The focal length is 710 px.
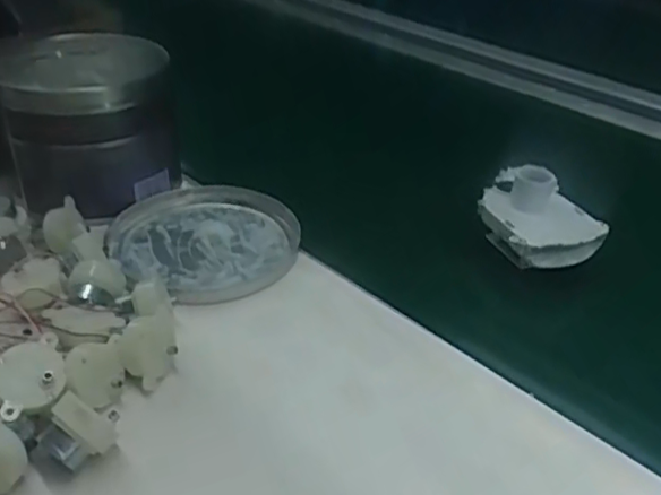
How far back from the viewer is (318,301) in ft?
1.428

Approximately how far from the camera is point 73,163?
518 mm

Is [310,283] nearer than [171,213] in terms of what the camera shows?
Yes

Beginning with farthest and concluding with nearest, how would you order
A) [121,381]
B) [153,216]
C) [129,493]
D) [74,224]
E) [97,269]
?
[153,216]
[74,224]
[97,269]
[121,381]
[129,493]

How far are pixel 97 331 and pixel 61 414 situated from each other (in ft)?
0.199

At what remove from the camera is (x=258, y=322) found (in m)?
0.425

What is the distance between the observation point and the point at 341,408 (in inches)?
14.48

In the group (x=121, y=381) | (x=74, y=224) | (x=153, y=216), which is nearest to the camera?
(x=121, y=381)

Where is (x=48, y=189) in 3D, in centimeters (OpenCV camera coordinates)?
(-22.2, -4.6, 55.6)

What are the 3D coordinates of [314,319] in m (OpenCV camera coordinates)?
(-0.010, 0.043, 0.421)

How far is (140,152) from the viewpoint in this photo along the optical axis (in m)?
0.523

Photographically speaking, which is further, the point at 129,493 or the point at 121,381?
the point at 121,381

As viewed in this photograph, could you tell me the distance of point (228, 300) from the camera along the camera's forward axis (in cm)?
44.5

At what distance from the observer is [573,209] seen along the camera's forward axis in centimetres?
50.3

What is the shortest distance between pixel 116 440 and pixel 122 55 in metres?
0.338

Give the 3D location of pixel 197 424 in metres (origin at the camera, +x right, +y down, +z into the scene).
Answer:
(-0.068, 0.091, 0.362)

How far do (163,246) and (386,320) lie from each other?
180 mm

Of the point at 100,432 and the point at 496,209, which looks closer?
the point at 100,432

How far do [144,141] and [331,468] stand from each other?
0.282 m

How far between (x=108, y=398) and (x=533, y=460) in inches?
8.43

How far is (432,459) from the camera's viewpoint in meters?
0.344

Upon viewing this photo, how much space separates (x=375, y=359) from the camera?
39.1cm

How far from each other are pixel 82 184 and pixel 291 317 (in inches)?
9.04
